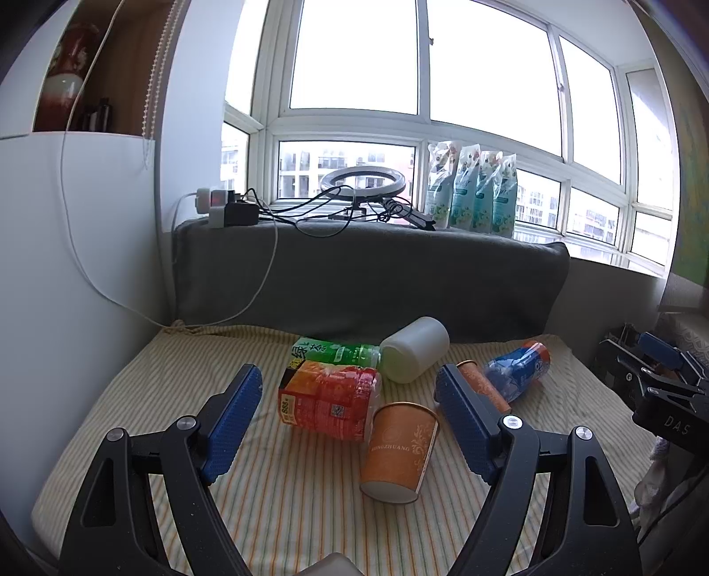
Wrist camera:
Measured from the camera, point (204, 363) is 0.371 m away.
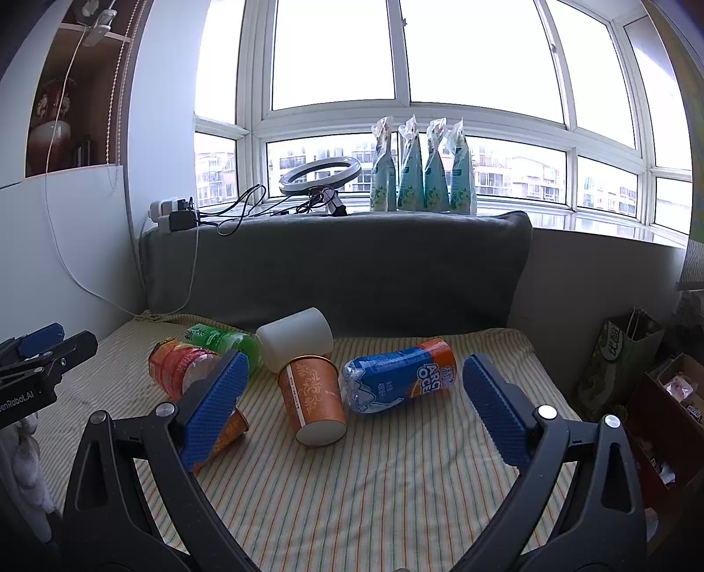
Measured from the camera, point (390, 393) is 0.262 m away.
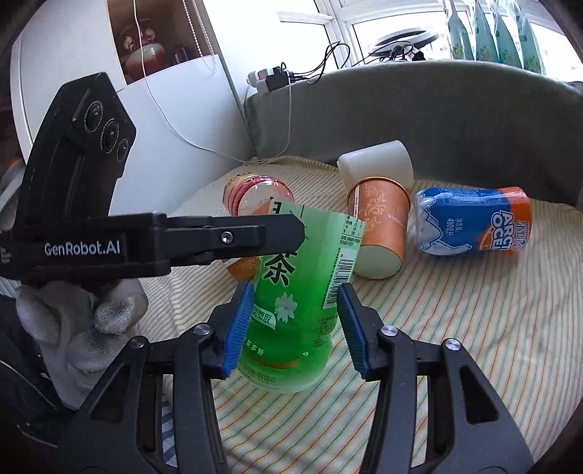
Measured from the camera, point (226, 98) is 0.590 m away.
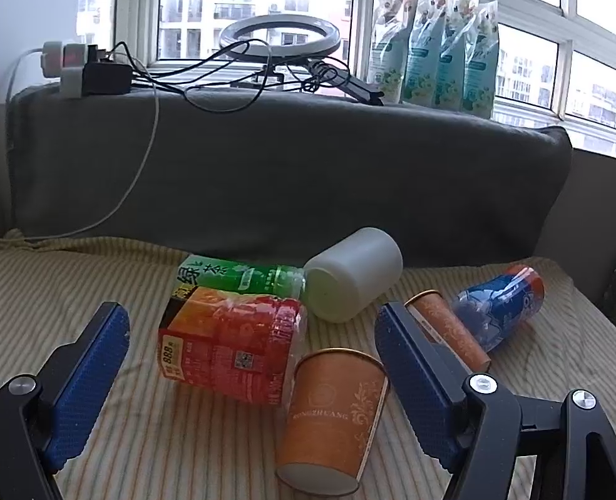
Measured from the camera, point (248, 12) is 1.031 m away.
